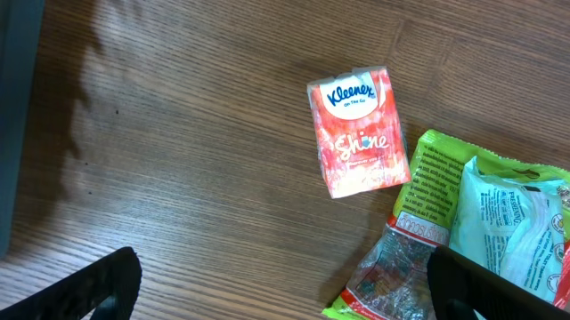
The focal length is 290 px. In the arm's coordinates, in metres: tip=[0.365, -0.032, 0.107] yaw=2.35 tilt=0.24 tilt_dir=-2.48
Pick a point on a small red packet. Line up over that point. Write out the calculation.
Small red packet: pixel (362, 159)
Going straight down, the gripper lands at: (280, 170)
Offset right in the image ≈ 0.051 m
Offset up in the image ≈ 0.016 m
Image right, in the arm's axes = (cos(yaw), sin(yaw)) = (cos(2.35), sin(2.35)) = (-0.703, 0.711)
Image up, in the arm's axes = (-sin(yaw), cos(yaw)) = (-0.711, -0.703)
Move = offset right × image right + offset up × image up = 0.051 × (-0.703, 0.711) + 0.016 × (-0.711, -0.703) = (-0.047, 0.025) m
Goal = tip + move = (0.365, -0.032) + (-0.047, 0.025) = (0.318, -0.007) m
Distance to move = √((-0.047)² + 0.025²) = 0.053 m
Already lined up (within 0.02 m)? 0.053 ≥ 0.02, so no
